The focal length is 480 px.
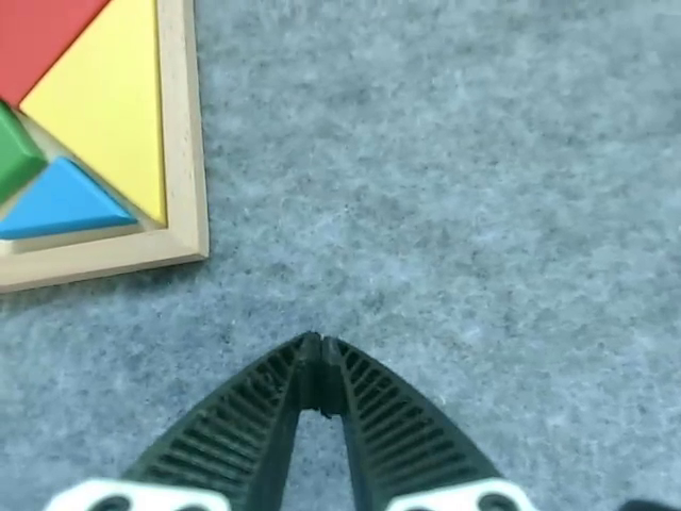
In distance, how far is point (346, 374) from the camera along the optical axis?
109 mm

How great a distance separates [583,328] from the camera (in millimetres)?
132

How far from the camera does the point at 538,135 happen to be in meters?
0.144

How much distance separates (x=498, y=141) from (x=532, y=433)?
8.4cm

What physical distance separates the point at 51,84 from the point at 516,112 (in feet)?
0.498

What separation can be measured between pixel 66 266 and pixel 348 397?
4.03 inches

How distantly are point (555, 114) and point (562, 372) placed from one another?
0.247 feet

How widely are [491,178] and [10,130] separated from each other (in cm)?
15.6

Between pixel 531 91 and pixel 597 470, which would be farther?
pixel 531 91

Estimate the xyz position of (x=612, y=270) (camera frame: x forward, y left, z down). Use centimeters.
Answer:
(13.4, -7.2, 0.4)

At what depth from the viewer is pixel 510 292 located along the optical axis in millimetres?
137

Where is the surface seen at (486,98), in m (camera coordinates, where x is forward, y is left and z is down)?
(0.149, -0.041, -0.049)

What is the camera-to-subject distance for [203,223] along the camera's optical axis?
14.9 cm

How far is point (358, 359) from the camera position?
11.6 centimetres

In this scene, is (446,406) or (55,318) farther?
(55,318)

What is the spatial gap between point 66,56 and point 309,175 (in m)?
0.093

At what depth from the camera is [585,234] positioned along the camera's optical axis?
5.38 inches

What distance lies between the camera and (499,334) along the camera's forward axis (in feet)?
0.443

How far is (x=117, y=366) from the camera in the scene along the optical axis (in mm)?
149

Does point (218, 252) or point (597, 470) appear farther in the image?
point (218, 252)

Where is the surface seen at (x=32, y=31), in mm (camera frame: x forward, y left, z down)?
(166, 111, -78)
